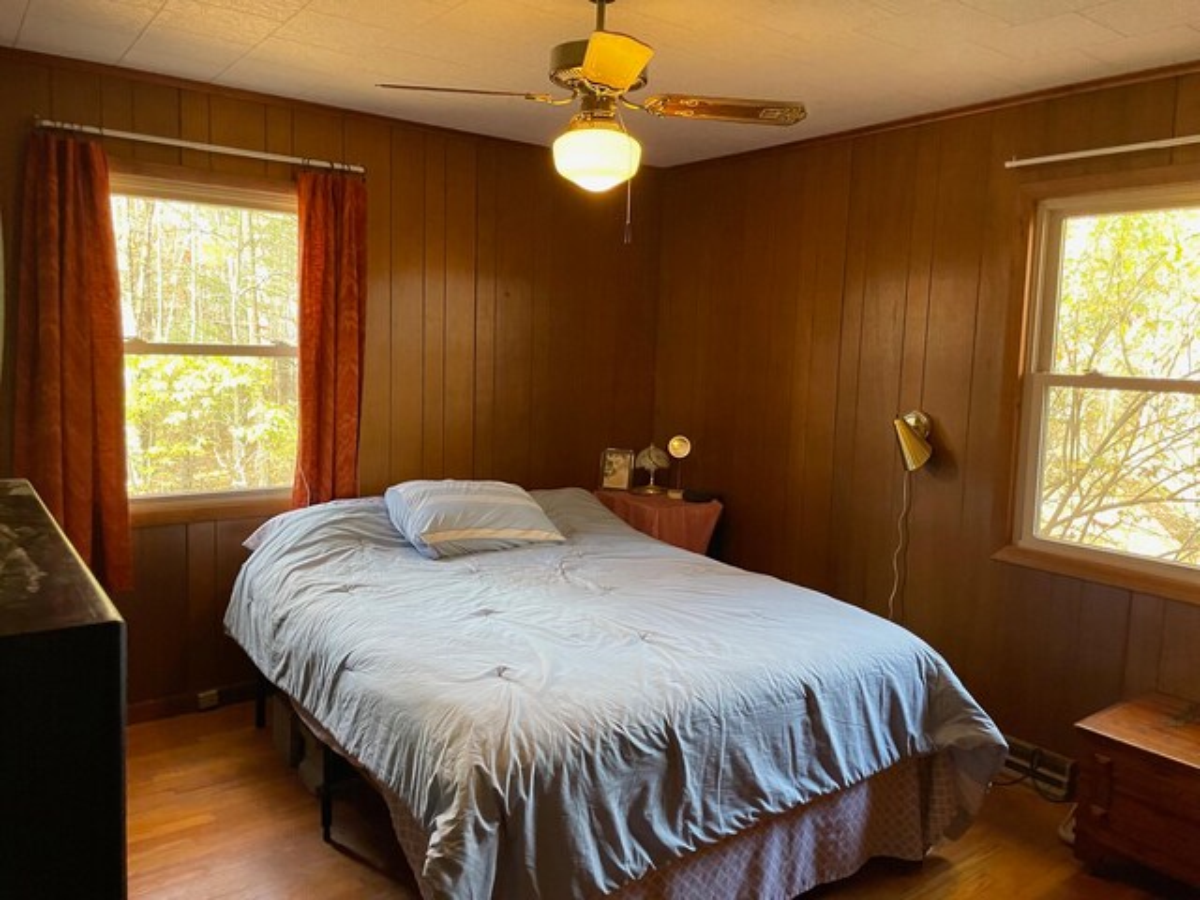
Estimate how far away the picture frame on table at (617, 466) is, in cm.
439.8
